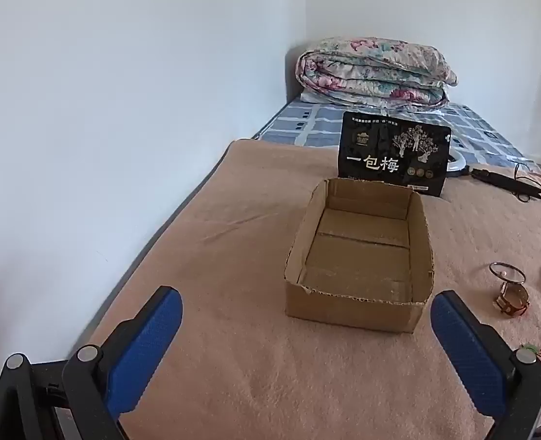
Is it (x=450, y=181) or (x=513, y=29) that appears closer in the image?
(x=450, y=181)

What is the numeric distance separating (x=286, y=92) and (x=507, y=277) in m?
1.193

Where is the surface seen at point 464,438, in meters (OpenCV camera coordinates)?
(0.187, 0.230, 0.198)

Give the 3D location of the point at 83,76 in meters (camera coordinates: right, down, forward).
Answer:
(-0.246, -0.176, 0.299)

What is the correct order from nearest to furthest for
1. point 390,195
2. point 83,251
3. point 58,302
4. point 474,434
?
point 474,434, point 58,302, point 83,251, point 390,195

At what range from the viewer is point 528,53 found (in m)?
1.150

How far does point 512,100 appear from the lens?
1.365 meters

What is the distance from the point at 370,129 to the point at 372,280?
0.339 metres

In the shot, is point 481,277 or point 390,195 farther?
point 390,195

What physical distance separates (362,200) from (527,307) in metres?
0.338

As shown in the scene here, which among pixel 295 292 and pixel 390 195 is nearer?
pixel 295 292

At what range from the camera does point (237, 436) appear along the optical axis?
24.1cm

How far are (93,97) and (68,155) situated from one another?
0.085m

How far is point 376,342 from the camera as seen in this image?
321 mm

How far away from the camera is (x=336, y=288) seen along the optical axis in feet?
1.270

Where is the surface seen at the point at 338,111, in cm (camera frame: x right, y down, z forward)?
(27.8, -45.3, 118.5)

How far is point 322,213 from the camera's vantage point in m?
0.529

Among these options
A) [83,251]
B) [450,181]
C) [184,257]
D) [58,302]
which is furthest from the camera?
[450,181]

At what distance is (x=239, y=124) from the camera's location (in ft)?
2.743

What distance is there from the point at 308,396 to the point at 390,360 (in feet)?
0.334

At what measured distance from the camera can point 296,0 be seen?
3.981 feet

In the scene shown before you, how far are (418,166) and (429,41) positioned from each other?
1372 mm

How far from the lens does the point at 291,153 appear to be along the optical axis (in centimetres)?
76.3
